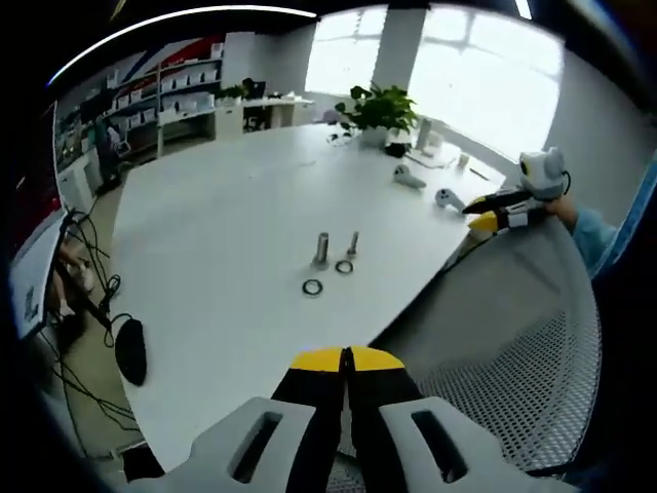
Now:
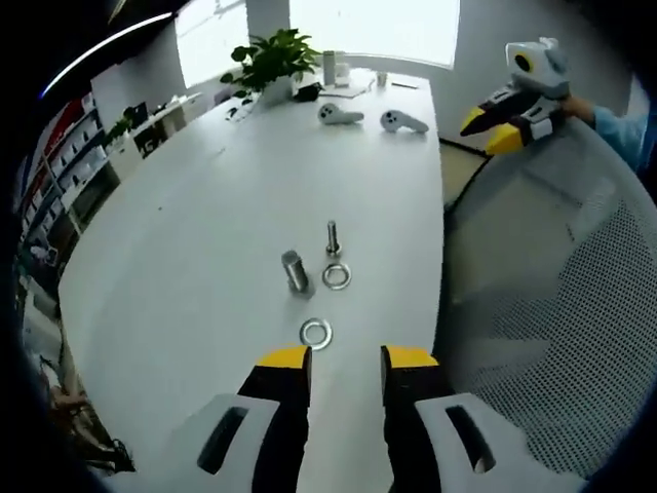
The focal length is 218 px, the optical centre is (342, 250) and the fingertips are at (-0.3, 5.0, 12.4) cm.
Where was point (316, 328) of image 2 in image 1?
[315, 285]
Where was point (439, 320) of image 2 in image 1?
[393, 323]
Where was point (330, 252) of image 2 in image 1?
[348, 252]
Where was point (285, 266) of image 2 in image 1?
[319, 238]
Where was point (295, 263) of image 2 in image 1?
[325, 239]
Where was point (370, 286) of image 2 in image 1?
[363, 283]
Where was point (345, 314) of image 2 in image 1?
[338, 289]
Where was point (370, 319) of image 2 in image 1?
[350, 299]
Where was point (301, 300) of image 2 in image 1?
[315, 268]
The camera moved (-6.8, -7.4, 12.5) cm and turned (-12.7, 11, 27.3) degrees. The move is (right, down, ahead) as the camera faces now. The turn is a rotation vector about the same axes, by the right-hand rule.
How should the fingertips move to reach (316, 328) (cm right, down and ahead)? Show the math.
In image 1: (315, 285)
Lens distortion: small
Without the rotation = (315, 285) rotated by (12.7, -11, -27.3) degrees = (282, 257)
Shift in y = 257 - 328 = -71 px
Pixels from centre = 257 - 250 = 7 px
Depth = (focal length * move down - pixels from centre * move ahead) / shift = (218 * (-7.4) - 7 * 12.5) / (-71) = (-1613.2 - 87.5) / (-71) = -1700.7 / (-71) = 24.0 cm
Right of the camera ~ -3.0 cm
Down from the camera ~ 9.0 cm
From the fingertips = (right, down, depth) - fingertips = (-3.0, 9.0, 24.0) - (-0.3, 5.0, 12.4) = (-2.7, 4.0, 11.6) cm
Between the fingers? no
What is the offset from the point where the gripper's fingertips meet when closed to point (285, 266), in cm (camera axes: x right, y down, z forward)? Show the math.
In image 1: (319, 238)
Lens distortion: small
Without the rotation = (319, 238) rotated by (12.7, -11, -27.3) degrees = (260, 212)
Shift in y = 212 - 266 = -54 px
Pixels from centre = 212 - 250 = -38 px
Depth = (focal length * move down - pixels from centre * move ahead) / shift = (218 * (-7.4) - (-38) * 12.5) / (-54) = (-1613.2 - (-475)) / (-54) = -1138.2 / (-54) = 21.1 cm
Right of the camera = (x - centre x) * depth / focal length = (285 - 342) * 21.1 / 218 = -5.5 cm
Down from the camera = (y - centre y) * depth / focal length = (266 - 250) * 21.1 / 218 = 1.5 cm
From the fingertips = (right, down, depth) - fingertips = (-5.5, 1.5, 21.1) - (-0.3, 5.0, 12.4) = (-5.2, -3.5, 8.7) cm
Between the fingers? no
